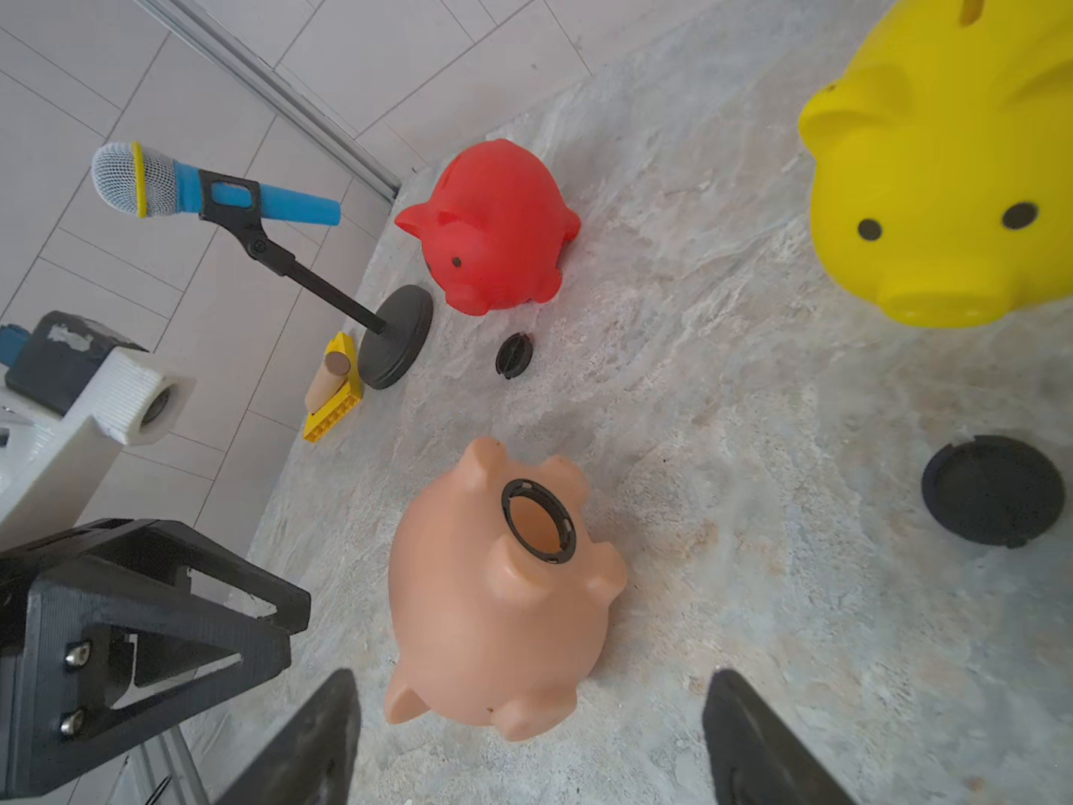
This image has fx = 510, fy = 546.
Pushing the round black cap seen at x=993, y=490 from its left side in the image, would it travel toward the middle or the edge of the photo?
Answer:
The edge
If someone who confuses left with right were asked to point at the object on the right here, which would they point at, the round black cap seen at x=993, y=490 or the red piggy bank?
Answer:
The red piggy bank
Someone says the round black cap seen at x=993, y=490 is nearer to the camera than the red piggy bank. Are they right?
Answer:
Yes
